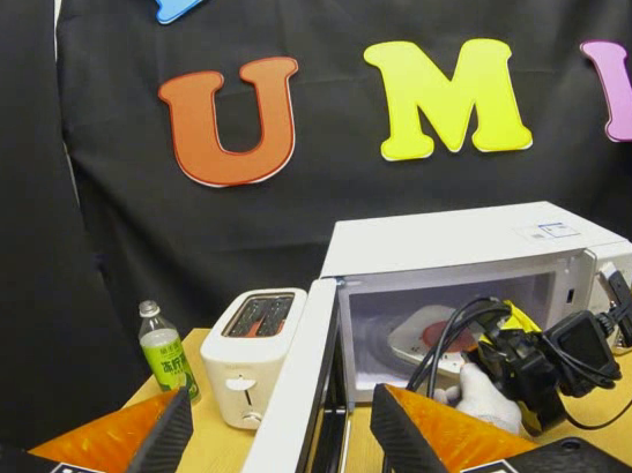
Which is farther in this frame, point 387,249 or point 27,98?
point 27,98

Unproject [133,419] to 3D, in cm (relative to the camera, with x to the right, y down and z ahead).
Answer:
(-6.4, 7.5, 10.5)

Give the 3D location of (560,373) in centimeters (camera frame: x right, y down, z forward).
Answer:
(20.3, 12.7, 23.5)

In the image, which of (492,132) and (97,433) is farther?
(492,132)

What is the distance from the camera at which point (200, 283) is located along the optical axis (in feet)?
2.566

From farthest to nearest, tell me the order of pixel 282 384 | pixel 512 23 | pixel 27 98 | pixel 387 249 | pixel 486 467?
pixel 512 23
pixel 27 98
pixel 387 249
pixel 282 384
pixel 486 467

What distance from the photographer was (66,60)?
646 mm

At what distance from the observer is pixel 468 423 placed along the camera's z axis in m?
0.107

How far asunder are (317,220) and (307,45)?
42.5 centimetres

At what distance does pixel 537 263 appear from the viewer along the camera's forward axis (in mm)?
372

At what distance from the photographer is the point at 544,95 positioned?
667 mm

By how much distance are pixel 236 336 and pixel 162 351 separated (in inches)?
4.79

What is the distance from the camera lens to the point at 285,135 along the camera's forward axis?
72.0 centimetres

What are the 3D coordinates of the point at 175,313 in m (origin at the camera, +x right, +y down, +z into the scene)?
(-0.334, 0.211, 0.819)

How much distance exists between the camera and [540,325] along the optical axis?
423mm

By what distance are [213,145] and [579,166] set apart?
2.698 feet

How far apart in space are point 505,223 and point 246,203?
495mm

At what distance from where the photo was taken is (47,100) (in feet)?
2.004

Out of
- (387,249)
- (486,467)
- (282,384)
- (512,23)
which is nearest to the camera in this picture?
(486,467)

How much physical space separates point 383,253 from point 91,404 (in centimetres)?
79.5

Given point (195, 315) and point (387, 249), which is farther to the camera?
point (195, 315)

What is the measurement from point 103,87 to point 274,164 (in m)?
0.459

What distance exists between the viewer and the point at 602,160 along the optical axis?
2.179ft
